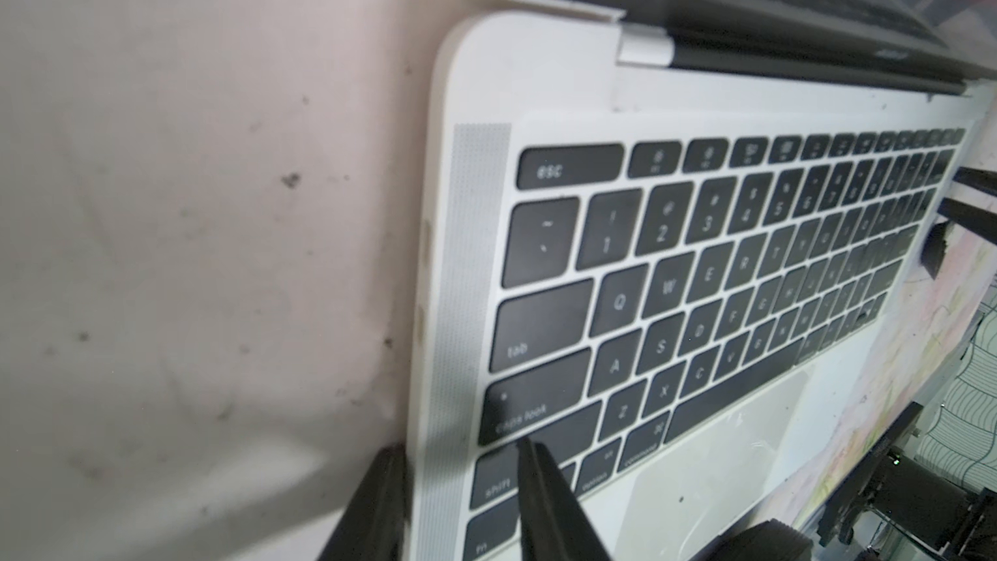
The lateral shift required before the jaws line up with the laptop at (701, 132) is 2.0 in right.
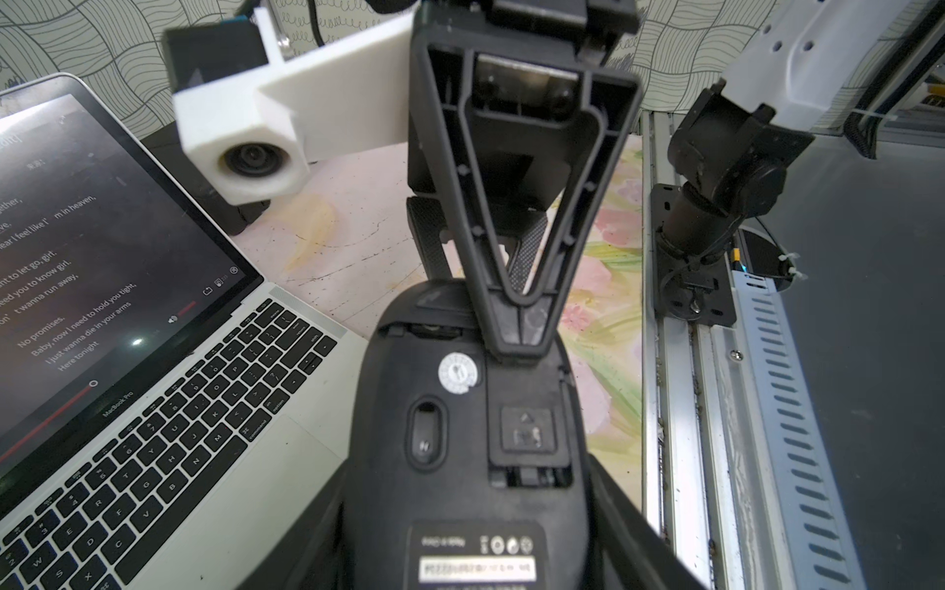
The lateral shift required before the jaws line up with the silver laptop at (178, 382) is 10.0 in left.
